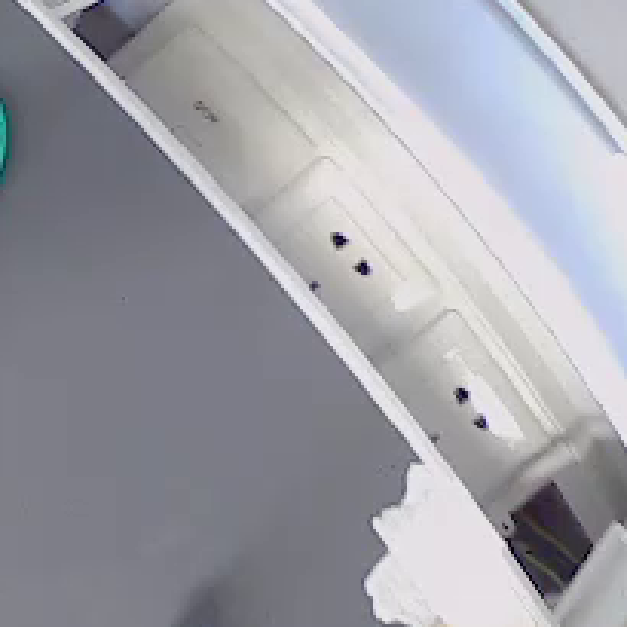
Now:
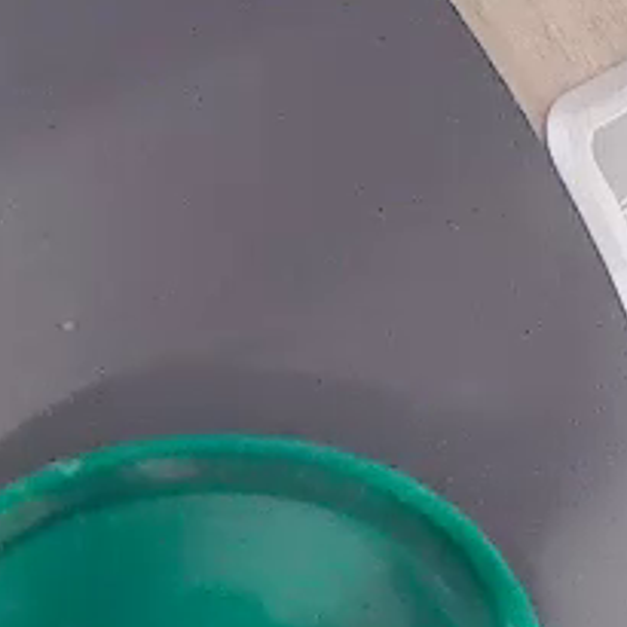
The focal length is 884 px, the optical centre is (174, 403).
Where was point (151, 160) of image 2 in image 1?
out of view
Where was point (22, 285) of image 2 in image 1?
out of view
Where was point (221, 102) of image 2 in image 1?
out of view
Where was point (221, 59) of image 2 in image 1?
out of view
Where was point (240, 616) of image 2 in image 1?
out of view
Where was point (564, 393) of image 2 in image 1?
out of view
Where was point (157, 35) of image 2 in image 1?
out of view
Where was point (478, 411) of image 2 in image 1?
out of view
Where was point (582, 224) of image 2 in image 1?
out of view
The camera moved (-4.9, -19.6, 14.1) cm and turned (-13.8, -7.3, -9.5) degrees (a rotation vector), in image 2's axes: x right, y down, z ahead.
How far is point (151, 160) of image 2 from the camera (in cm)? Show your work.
Same point in image 1: out of view, so can't triangulate
Depth ≈ 8.8 cm
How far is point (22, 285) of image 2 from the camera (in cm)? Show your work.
Same point in image 1: out of view, so can't triangulate
Depth ≈ 8.7 cm
